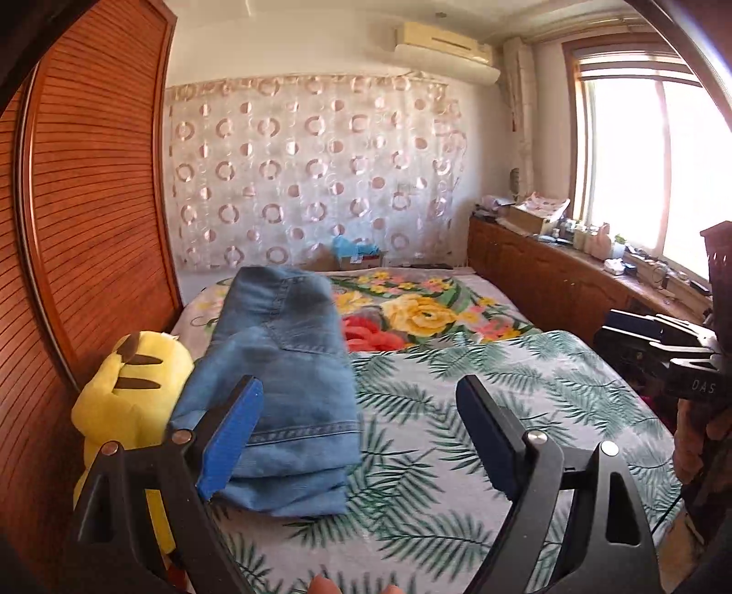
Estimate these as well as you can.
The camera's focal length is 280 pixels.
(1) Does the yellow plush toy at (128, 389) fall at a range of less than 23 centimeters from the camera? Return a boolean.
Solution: false
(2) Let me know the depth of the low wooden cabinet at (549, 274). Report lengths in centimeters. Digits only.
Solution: 141
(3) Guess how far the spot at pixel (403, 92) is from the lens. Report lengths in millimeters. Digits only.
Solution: 1606
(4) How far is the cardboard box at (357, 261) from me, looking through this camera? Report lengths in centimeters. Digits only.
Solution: 194
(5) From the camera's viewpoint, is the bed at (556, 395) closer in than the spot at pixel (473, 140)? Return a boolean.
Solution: true
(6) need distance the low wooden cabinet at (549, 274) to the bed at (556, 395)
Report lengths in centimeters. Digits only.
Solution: 140
